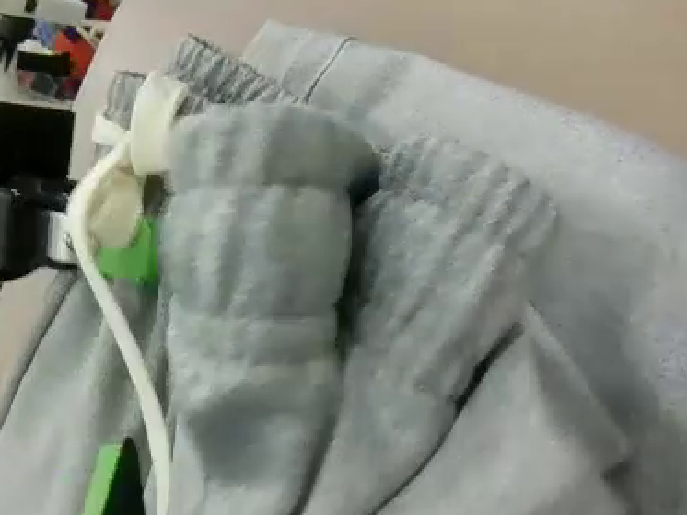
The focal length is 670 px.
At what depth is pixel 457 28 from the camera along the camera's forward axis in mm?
229

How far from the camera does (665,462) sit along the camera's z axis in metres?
0.131

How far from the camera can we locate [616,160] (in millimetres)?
165

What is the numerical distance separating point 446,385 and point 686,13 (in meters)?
0.129

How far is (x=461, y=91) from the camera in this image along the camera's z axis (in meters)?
0.218

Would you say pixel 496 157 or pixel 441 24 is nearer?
pixel 496 157

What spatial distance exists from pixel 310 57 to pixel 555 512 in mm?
224

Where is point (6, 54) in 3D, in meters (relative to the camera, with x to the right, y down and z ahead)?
(-0.158, -0.101, 0.282)

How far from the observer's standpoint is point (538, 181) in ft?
0.603

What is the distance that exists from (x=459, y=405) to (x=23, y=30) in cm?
27.5

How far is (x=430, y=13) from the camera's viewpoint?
0.803 feet

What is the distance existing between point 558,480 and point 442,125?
151 mm

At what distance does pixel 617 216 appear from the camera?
0.526ft

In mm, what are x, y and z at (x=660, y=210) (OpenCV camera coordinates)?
(78, -12, 151)

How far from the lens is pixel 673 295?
0.143m

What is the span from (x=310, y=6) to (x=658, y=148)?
21.5 cm

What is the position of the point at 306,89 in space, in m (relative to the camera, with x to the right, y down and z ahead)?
(-0.014, -0.069, 0.268)

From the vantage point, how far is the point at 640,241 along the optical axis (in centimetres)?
15.4

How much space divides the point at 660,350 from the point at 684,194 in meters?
0.038
